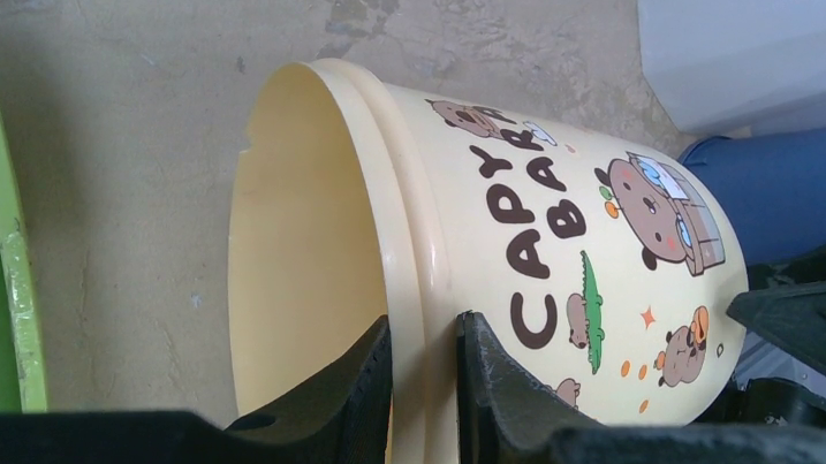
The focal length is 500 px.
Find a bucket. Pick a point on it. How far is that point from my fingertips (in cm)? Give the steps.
Where the fingertips would meet: pixel (432, 323), depth ≈ 14.8 cm
Bucket: pixel (429, 206), depth ≈ 14.7 cm
Ahead = object depth - fingertip depth = 14.7 - 14.8 = -0.1 cm
Right of the fingertips ≈ -0.1 cm
Down from the fingertips ≈ -3.5 cm
Total distance = √(ahead² + right² + down²) = √((-0.1)² + (-0.1)² + (-3.5)²) = 3.5 cm
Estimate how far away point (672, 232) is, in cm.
22.7
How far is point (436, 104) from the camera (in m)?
0.189
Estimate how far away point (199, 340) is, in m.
0.313
